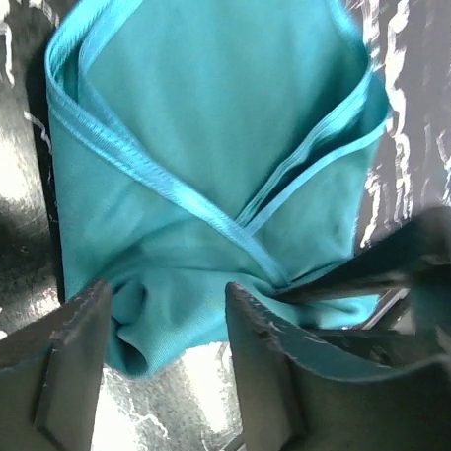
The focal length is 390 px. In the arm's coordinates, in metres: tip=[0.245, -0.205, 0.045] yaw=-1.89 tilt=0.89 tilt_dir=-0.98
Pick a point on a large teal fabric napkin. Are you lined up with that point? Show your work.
Large teal fabric napkin: pixel (218, 123)
Spot straight below the gripper: (170, 290)
Error right in the image ≈ 0.056 m
Error up in the image ≈ 0.068 m
Image right, in the arm's axes = (cos(yaw), sin(yaw)) = (cos(-1.89), sin(-1.89)) = (-0.314, -0.949)
Image up, in the arm's axes = (-sin(yaw), cos(yaw)) = (0.949, -0.314)
Move = error right × image right + error up × image up = 0.056 × (-0.314, -0.949) + 0.068 × (0.949, -0.314) = (0.047, -0.074) m
Goal = tip + move = (0.245, -0.205) + (0.047, -0.074) = (0.292, -0.279) m
Length of the move = √(0.047² + (-0.074)²) = 0.088 m
Lined up (within 0.02 m)? 0.088 ≥ 0.02, so no
